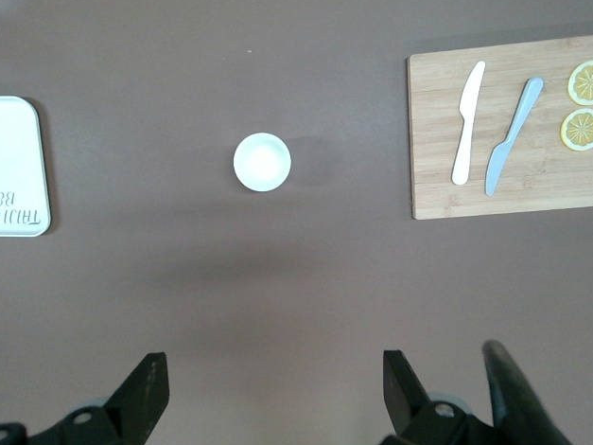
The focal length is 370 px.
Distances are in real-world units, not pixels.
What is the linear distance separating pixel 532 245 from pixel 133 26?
690 mm

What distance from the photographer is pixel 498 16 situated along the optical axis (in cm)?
50.7

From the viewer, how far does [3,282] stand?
0.62 metres

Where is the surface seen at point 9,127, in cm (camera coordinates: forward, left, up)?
(57.3, 45.0, 14.9)

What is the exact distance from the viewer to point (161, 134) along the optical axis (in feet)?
1.85

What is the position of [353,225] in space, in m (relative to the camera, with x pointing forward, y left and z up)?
(0.573, -0.089, -0.005)

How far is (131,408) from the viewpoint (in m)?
0.12

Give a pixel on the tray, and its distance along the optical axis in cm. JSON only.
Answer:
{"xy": [18, 166], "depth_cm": 58.4}

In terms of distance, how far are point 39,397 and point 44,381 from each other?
0.04 m

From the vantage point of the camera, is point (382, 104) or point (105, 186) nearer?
point (382, 104)

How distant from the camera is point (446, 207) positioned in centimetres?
54.7

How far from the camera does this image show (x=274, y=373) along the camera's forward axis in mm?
627

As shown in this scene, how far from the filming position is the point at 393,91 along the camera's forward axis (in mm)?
534

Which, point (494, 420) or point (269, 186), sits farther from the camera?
point (269, 186)

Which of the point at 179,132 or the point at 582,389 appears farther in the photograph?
the point at 582,389

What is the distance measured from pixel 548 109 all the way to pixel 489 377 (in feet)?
1.76

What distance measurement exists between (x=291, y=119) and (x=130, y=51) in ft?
0.86

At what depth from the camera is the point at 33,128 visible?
0.57m
